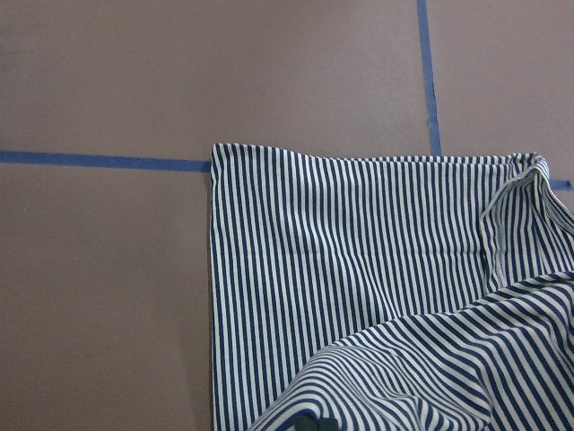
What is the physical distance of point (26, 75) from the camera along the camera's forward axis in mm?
350

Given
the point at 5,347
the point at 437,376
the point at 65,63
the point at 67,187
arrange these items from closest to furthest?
the point at 437,376
the point at 5,347
the point at 67,187
the point at 65,63

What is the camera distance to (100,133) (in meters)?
0.345

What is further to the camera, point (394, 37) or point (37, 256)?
point (394, 37)

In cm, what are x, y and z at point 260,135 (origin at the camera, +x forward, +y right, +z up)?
(36.0, -2.3, 7.2)

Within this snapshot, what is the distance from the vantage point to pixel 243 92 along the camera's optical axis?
1.208 feet

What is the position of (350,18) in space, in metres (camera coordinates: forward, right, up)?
(0.399, 0.060, 0.191)

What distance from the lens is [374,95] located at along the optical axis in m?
0.382

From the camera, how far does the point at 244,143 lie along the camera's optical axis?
357 mm

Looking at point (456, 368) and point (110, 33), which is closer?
point (456, 368)

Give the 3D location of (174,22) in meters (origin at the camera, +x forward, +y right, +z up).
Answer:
(0.377, -0.102, 0.176)

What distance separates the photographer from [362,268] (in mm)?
338

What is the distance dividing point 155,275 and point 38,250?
3.56 inches

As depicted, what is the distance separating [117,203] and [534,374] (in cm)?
31.8

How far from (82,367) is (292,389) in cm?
16.9

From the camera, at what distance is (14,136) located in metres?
0.337

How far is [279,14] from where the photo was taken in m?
0.391

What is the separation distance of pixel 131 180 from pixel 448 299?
275 mm

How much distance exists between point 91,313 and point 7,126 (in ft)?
0.555

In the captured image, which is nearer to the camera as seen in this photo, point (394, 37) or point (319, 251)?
point (319, 251)

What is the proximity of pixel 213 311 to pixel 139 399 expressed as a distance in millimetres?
80

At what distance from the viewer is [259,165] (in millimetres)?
345

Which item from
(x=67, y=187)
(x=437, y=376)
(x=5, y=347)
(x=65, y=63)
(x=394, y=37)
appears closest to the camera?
(x=437, y=376)
